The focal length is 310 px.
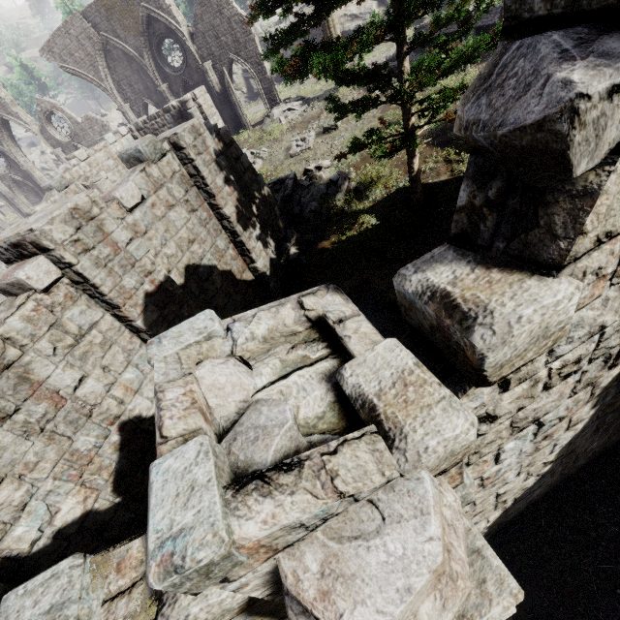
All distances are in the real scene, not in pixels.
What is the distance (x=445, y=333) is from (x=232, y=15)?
2464 cm

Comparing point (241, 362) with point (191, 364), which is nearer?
point (191, 364)

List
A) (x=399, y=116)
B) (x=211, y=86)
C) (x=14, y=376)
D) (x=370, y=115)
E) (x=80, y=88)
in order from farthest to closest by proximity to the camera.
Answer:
(x=80, y=88), (x=211, y=86), (x=370, y=115), (x=399, y=116), (x=14, y=376)

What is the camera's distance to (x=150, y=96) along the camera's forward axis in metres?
22.8

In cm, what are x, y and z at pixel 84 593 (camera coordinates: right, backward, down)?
(-159, -218, 199)

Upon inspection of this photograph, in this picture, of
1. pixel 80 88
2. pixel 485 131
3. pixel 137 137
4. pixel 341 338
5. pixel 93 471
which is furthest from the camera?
pixel 80 88

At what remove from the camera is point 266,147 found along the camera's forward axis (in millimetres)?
19375

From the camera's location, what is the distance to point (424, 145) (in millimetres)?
12539

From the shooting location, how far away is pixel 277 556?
1339 millimetres

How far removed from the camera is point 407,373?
1.62 metres

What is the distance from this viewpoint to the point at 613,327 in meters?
2.31

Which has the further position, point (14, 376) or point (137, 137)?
point (137, 137)

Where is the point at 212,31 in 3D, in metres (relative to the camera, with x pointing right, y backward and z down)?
(-5.99, -19.08, -17.14)

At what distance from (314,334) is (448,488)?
1.15 metres

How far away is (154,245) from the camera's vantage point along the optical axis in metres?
6.77

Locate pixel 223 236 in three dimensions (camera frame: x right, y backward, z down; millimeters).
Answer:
(-2550, -9117, -2151)

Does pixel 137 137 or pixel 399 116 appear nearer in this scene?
pixel 399 116

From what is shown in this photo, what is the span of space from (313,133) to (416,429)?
18778 millimetres

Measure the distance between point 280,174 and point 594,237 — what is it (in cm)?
1696

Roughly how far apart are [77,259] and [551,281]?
592 cm

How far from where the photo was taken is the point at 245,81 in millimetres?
32969

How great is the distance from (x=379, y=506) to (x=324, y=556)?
304mm

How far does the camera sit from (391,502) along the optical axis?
1350 millimetres
